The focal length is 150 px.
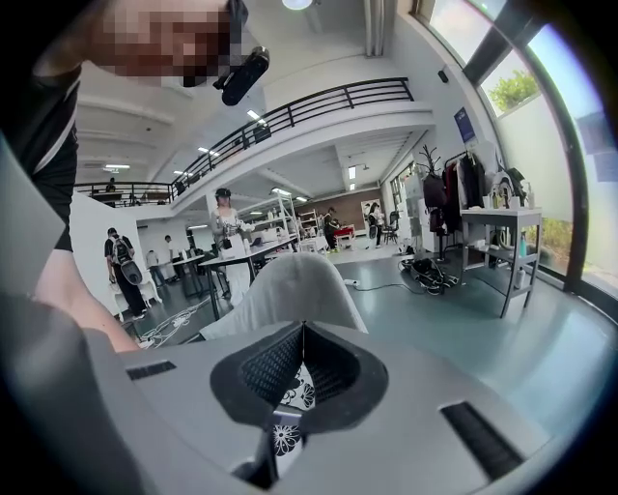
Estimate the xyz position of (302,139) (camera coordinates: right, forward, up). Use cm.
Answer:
(-4.4, 232.3, 206.2)

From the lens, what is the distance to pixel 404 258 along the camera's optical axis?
2460mm

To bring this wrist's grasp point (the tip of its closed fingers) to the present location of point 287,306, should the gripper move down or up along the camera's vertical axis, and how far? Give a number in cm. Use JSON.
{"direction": "down", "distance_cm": 10.5}

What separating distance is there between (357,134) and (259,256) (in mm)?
2649

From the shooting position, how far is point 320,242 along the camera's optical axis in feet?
12.137

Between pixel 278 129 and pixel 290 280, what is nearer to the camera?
pixel 290 280

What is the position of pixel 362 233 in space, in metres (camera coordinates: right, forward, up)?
(2.510, 6.090, 0.754)

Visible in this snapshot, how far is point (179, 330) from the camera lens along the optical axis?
1281 mm

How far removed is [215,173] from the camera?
2982 millimetres

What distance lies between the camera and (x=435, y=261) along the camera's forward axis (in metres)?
1.726

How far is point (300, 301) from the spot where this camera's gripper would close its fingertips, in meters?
0.280

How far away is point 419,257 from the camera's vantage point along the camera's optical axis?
7.387ft

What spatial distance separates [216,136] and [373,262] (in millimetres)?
7271

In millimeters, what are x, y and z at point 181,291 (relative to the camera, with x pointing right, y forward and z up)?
(-3061, 2890, -1005)

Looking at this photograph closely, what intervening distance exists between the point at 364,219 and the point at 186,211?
22.954 feet

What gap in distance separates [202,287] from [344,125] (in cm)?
417.6

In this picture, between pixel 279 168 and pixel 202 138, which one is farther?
pixel 202 138

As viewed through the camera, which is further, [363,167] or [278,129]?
[363,167]

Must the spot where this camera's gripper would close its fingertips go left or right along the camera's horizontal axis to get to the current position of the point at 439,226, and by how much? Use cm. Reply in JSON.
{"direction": "right", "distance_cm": 181.4}

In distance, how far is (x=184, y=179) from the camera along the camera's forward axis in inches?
161.22

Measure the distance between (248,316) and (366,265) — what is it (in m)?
2.486

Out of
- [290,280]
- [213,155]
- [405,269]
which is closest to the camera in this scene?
[290,280]

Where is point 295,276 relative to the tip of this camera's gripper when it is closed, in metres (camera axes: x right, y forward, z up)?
(-0.018, 0.281, -0.018)

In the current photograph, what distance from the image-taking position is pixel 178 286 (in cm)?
343.1

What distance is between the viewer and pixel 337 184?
5542 millimetres

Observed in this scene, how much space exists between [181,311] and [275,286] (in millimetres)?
2445

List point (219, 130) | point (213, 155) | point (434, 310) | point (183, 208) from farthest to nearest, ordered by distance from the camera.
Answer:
point (219, 130) → point (183, 208) → point (213, 155) → point (434, 310)
